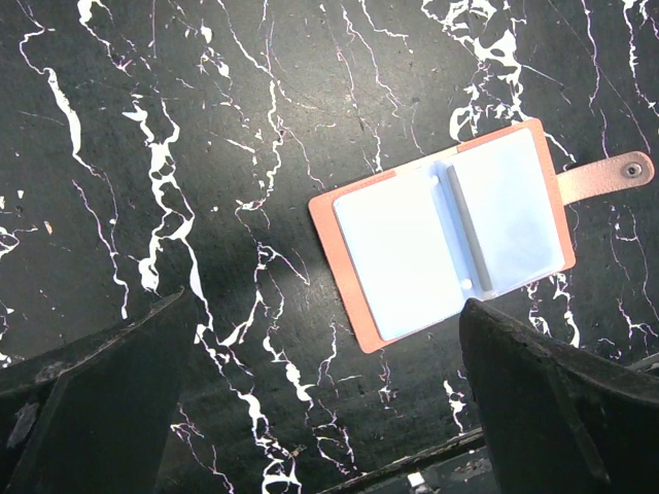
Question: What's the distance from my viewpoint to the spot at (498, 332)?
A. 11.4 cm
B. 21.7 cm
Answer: A

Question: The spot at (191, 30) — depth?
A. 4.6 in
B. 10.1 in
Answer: B

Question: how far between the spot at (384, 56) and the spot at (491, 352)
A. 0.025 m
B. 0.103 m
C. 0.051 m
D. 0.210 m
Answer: D

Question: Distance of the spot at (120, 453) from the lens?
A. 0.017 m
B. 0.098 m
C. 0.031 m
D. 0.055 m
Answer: B

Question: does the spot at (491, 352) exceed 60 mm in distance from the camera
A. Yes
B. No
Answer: A

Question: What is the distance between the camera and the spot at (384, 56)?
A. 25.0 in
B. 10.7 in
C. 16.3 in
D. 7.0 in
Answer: B

